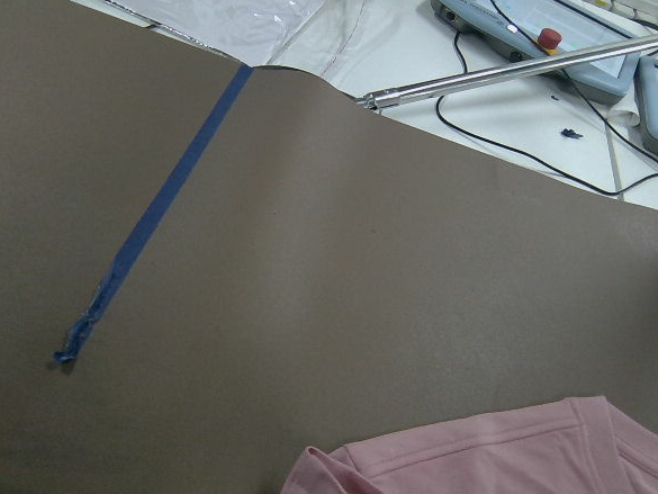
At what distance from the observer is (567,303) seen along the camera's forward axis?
328 millimetres

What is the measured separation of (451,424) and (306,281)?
0.347 feet

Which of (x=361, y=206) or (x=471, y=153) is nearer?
(x=361, y=206)

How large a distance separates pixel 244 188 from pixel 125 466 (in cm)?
16.8

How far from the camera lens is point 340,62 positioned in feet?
2.047

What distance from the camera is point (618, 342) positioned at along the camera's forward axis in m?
0.319

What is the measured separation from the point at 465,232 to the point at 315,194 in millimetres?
102

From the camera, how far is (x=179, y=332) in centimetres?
25.4

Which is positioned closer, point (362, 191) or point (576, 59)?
point (362, 191)

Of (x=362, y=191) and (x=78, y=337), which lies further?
(x=362, y=191)

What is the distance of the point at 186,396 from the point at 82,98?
209 mm

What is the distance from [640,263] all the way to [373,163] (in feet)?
0.668

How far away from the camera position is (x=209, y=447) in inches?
8.86

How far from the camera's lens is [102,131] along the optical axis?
0.321 m

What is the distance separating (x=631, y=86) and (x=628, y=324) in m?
0.565

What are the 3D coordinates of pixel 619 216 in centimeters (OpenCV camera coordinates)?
(22.2, -2.3, 39.6)

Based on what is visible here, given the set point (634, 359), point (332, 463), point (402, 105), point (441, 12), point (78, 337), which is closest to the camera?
point (332, 463)

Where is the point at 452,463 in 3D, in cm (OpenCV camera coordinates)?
(5.9, 10.3, 24.7)

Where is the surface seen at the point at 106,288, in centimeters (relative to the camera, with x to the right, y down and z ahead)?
(-10.9, 2.0, 25.9)

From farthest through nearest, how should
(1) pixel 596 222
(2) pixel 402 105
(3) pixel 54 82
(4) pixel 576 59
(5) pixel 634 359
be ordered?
(4) pixel 576 59 → (2) pixel 402 105 → (1) pixel 596 222 → (3) pixel 54 82 → (5) pixel 634 359

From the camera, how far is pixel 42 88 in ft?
1.085

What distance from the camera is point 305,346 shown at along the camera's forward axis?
26.6cm

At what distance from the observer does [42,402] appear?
22.0 cm
